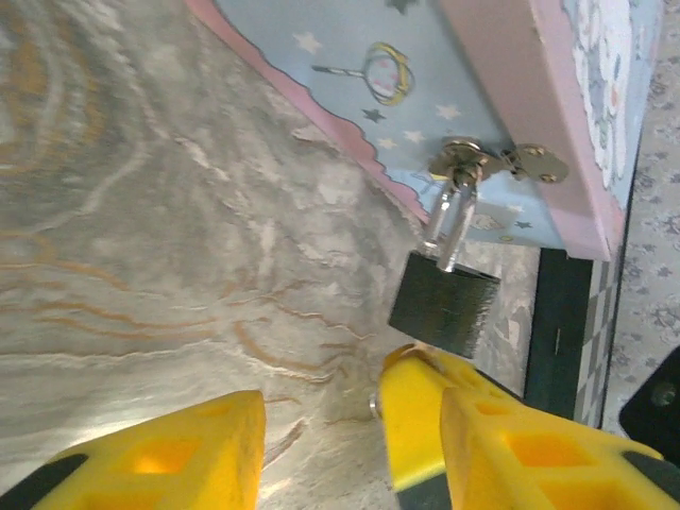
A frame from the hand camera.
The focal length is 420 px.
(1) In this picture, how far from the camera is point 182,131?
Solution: ~101 mm
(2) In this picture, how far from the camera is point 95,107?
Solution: ~86 mm
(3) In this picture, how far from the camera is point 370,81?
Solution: ~100 mm
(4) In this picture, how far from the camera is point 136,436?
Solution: ~69 mm
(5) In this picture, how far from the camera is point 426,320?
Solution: ~142 mm
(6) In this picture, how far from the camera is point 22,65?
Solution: ~77 mm
